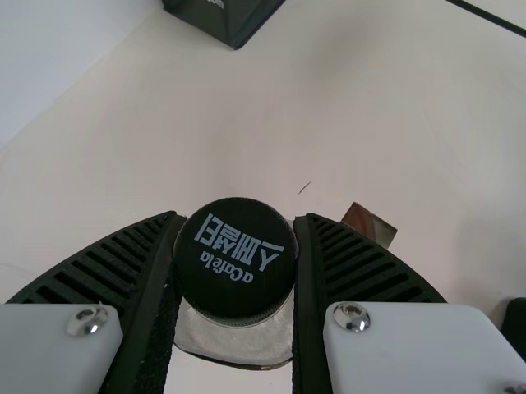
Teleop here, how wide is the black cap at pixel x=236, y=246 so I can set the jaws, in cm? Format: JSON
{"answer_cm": 3.7}
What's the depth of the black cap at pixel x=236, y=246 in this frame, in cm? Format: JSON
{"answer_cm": 9.8}
